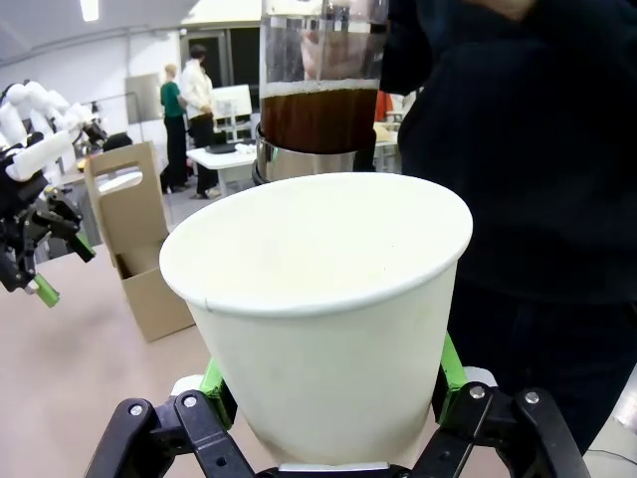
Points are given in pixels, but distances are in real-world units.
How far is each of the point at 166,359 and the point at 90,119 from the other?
77.94 inches

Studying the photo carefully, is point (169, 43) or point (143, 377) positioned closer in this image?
point (143, 377)

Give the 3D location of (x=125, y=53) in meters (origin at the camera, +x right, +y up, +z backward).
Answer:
(-3.168, 3.168, -4.812)

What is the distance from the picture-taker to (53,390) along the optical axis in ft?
1.037

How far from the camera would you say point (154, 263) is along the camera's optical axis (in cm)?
50.3

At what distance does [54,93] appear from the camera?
1.712 m

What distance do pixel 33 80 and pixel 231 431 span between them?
6.410 m

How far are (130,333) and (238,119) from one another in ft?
16.820

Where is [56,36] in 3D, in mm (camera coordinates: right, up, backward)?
(-3917, 3129, -3728)

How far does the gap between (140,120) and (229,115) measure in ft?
6.293

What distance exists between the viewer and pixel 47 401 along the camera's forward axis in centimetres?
29.9

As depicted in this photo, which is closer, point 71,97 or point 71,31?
point 71,31

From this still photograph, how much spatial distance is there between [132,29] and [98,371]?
6.357 m

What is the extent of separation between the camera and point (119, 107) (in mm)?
5077

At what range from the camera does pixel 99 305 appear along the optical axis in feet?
1.599

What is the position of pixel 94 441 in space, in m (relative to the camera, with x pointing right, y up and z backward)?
(-0.212, -0.185, -0.262)

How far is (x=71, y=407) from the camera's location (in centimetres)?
29.8

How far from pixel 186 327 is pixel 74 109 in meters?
1.982

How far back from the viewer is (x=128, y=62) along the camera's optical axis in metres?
4.901

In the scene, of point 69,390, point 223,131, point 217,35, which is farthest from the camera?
point 217,35

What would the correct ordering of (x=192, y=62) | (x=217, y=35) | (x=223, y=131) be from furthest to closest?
(x=217, y=35)
(x=223, y=131)
(x=192, y=62)

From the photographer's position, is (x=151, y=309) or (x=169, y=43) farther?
(x=169, y=43)

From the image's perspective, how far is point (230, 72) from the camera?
19.563 ft
